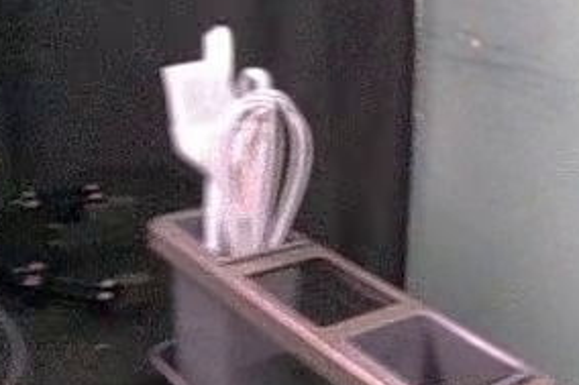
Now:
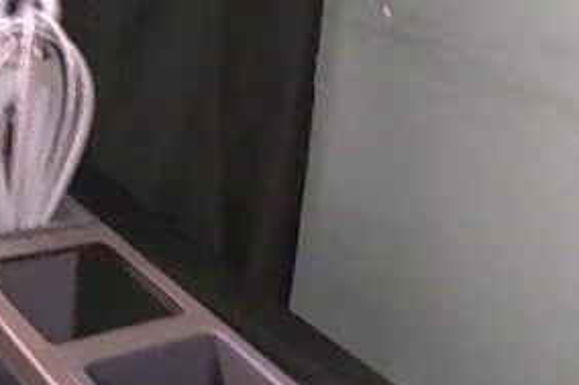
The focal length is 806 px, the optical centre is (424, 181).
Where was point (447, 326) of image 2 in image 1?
[552, 322]
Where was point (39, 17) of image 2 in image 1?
[266, 92]
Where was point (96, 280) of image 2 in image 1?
[324, 284]
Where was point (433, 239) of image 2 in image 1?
[533, 243]
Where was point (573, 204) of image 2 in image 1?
out of view
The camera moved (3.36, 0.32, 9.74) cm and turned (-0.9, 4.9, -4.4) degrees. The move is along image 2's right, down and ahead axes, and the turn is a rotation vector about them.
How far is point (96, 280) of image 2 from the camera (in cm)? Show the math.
In image 1: (324, 284)
Lens distortion: small
Corrected for the turn = (324, 284) rotated by (0.9, -4.9, 4.4) degrees = (246, 262)
Shift in x = 246 - 96 = 150 px
Pixels from centre = 246 - 424 = -178 px
Depth = (focal length * move right - pixels from centre * move ahead) / shift = (806 * 3.36 - (-178) * 9.74) / 150 = (2708.16 - (-1733.72)) / 150 = 4441.88 / 150 = 29.6 cm
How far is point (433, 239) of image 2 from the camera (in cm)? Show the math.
In image 1: (533, 243)
Lens distortion: small
Corrected for the turn = (533, 243) rotated by (0.9, -4.9, 4.4) degrees = (459, 235)
Shift in x = 459 - 433 = 26 px
Pixels from centre = 459 - 424 = 35 px
Depth = (focal length * move right - pixels from centre * move ahead) / shift = (806 * 3.36 - 35 * 9.74) / 26 = (2708.16 - 340.9) / 26 = 2367.26 / 26 = 91.0 cm
